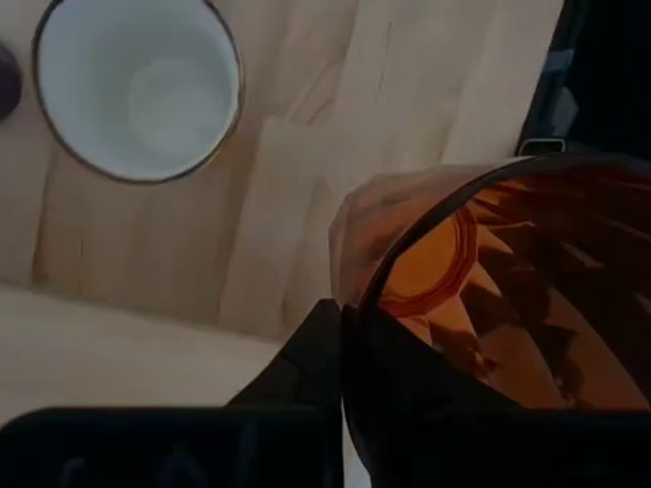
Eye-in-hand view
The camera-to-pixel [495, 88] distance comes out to 35 centimetres.
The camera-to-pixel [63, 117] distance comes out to 19 centimetres.
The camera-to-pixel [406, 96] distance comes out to 33 centimetres.
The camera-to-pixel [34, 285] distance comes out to 30 centimetres.
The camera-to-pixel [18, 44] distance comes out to 28 centimetres.
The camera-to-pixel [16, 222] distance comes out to 29 centimetres.
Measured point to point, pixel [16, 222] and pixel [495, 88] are 37 centimetres apart.
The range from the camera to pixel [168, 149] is 31 centimetres.
